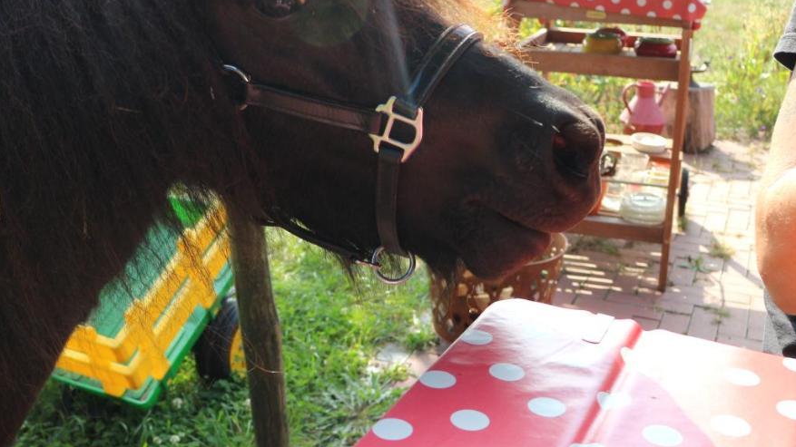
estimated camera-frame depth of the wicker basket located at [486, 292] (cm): 246.3
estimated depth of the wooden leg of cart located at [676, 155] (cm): 278.8
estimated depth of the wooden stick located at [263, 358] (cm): 187.8
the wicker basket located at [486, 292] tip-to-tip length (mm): 366
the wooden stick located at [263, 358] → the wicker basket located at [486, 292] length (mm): 776
